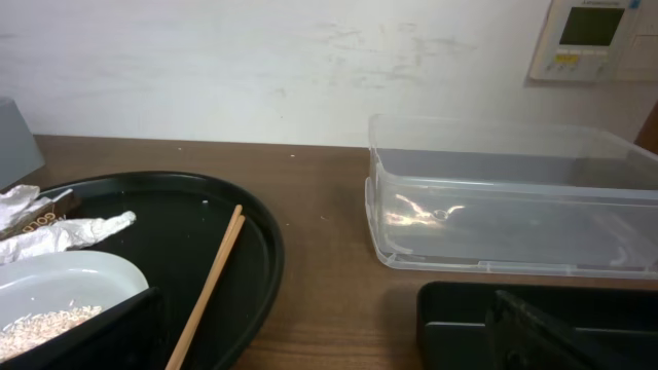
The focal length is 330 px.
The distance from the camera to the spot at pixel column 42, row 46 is 54.6 cm.
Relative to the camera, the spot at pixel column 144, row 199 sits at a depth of 43.5 cm.
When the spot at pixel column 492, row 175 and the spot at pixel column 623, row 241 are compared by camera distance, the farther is the spot at pixel column 492, row 175.
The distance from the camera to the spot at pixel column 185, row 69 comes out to 56.0 cm.
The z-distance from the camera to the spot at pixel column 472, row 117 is 59.2 cm.
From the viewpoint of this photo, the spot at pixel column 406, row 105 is 58.4 cm away.
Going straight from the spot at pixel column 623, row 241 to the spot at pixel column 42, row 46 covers 84.2 cm.
